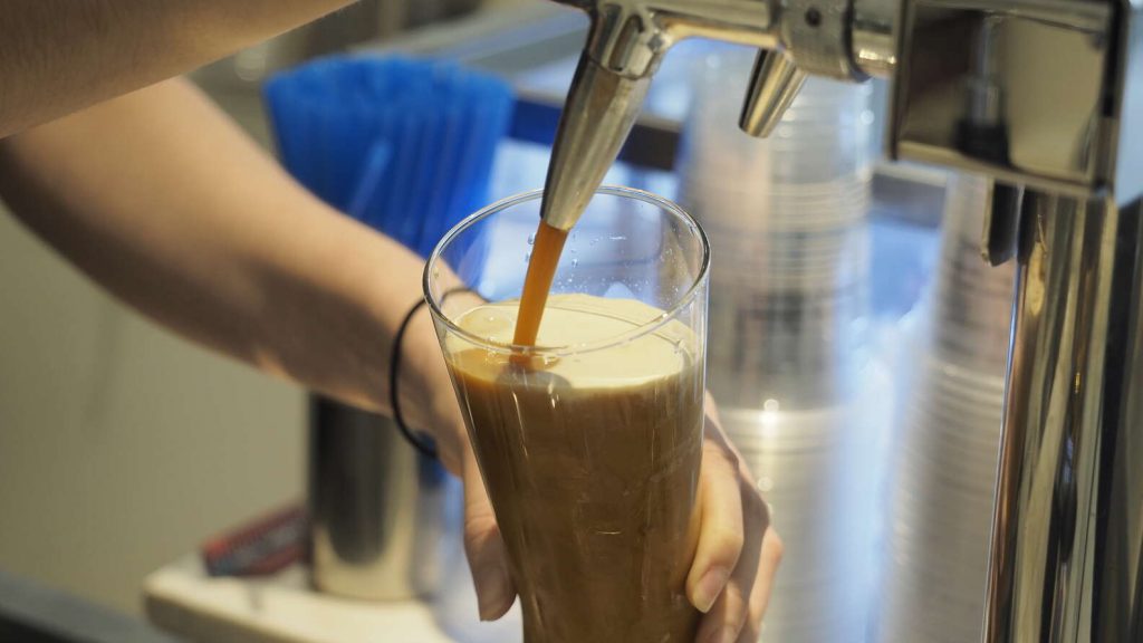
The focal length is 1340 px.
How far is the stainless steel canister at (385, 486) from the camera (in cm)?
94.3
